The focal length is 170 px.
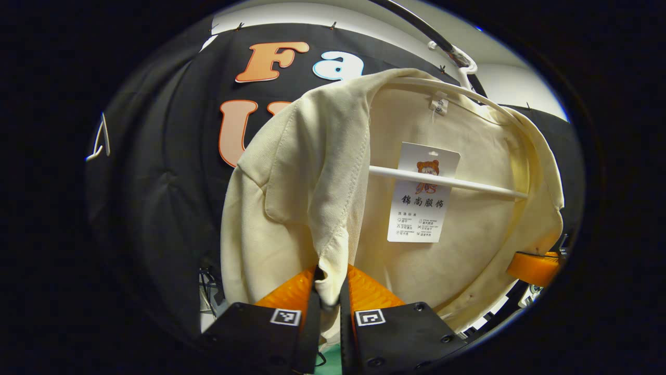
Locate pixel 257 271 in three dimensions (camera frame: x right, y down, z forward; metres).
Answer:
(-0.062, 0.077, 0.111)

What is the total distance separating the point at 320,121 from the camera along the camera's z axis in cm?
10.3

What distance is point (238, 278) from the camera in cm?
12.1

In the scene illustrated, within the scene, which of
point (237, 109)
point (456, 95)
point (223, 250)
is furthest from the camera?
point (237, 109)

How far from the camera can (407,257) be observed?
128 mm

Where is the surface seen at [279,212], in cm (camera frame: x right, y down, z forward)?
(-4.1, 2.0, 12.1)

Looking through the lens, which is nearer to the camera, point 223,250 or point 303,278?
point 303,278

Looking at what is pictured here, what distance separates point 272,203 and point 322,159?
5.3cm

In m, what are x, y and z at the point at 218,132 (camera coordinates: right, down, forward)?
(-0.419, -0.234, 0.470)

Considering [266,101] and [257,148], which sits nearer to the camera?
[257,148]

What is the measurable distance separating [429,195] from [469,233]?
7.6 centimetres

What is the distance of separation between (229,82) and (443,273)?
83.9cm

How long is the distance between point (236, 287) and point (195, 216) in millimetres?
617

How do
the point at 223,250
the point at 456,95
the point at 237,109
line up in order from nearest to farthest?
the point at 456,95 < the point at 223,250 < the point at 237,109

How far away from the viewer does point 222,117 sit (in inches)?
17.90

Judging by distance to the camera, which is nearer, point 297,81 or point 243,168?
point 243,168

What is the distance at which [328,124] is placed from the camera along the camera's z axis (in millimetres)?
100

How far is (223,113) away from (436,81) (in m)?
0.637

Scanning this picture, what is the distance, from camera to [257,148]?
0.113 m

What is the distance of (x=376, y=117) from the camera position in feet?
0.385

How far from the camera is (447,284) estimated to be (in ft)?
0.411

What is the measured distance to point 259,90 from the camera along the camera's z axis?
467 millimetres
